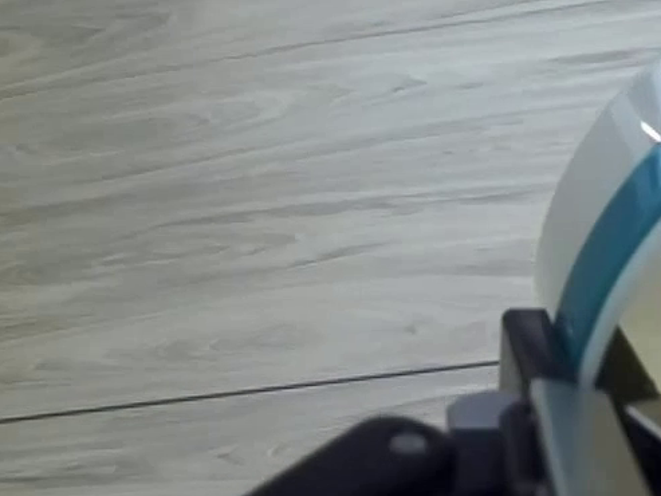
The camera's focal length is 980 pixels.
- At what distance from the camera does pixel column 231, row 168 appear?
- About 1.44 metres.
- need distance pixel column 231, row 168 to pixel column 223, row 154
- That's roughly 0.02 metres.
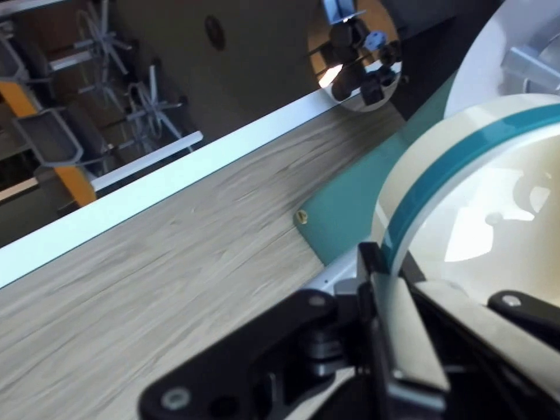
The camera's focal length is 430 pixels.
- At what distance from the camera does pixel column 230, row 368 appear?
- About 0.09 metres.
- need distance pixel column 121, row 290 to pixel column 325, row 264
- That's roughly 0.70 metres.
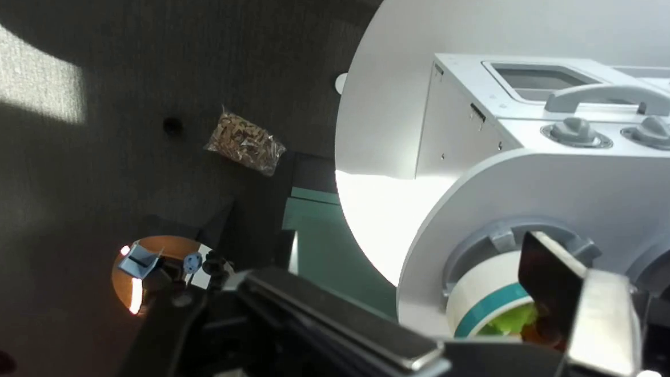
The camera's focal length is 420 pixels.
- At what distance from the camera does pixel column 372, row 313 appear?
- About 0.09 metres.
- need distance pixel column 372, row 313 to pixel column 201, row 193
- That's roughly 1.78 metres.
